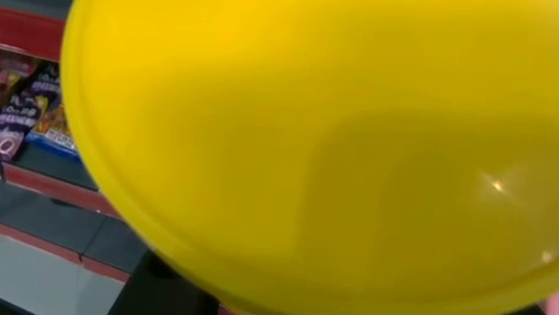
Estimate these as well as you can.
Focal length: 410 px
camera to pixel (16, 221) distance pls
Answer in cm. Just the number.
117.4
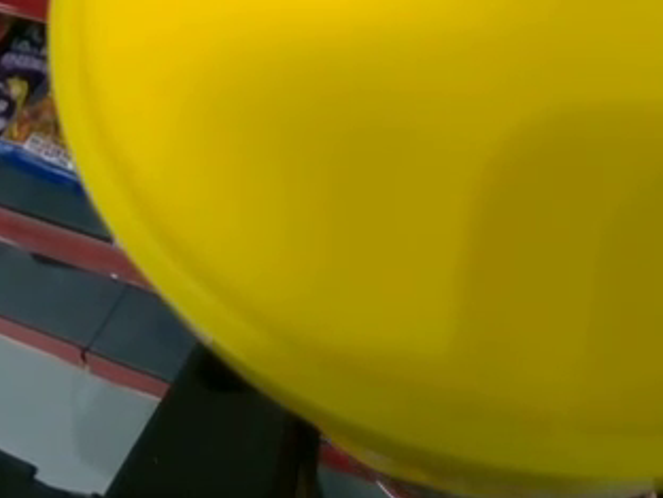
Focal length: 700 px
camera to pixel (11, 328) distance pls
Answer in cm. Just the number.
124.9
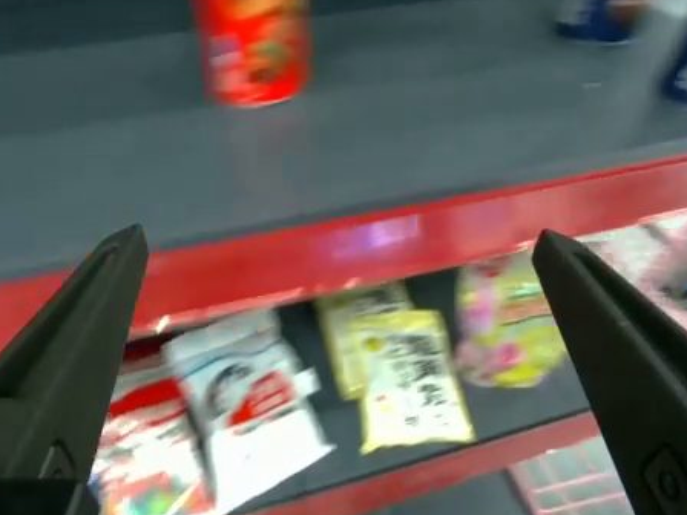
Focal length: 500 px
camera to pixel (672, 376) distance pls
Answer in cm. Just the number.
8.6
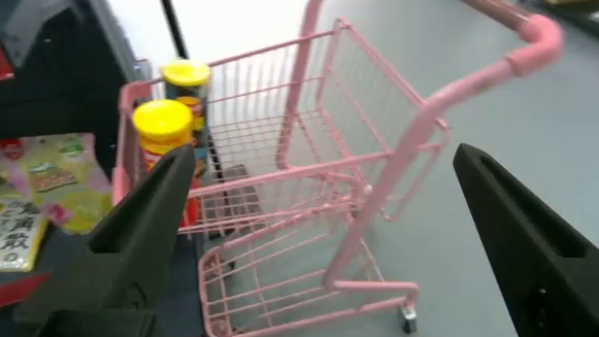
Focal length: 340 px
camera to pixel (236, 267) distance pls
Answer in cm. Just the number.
110.3
